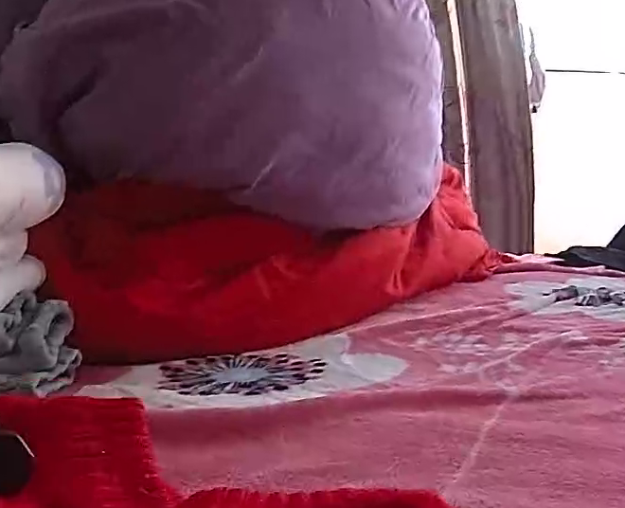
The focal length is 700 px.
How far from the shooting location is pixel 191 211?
0.596 meters

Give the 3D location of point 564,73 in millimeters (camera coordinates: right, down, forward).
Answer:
(1218, -878, 3128)

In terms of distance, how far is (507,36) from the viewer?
1.998m

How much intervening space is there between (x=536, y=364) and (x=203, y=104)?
322 millimetres

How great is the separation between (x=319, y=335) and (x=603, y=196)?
2848 millimetres

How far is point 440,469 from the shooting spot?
1.101ft

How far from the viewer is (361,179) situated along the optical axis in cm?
64.7

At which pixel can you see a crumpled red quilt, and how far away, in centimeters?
(239,272), 59.0 centimeters

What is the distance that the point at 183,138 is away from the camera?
1.844ft

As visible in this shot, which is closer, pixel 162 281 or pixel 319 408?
pixel 319 408

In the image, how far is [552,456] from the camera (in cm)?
34.9

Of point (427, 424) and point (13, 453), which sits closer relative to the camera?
point (13, 453)

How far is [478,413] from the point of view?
0.408m

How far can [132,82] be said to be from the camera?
0.560 m

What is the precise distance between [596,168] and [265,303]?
9.536 feet

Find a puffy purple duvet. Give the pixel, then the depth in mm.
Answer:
(191, 16), 548 mm

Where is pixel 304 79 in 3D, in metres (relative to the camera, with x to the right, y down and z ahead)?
(-0.002, -0.147, 0.584)

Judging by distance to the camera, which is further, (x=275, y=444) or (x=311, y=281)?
(x=311, y=281)

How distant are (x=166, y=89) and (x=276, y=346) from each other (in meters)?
0.231
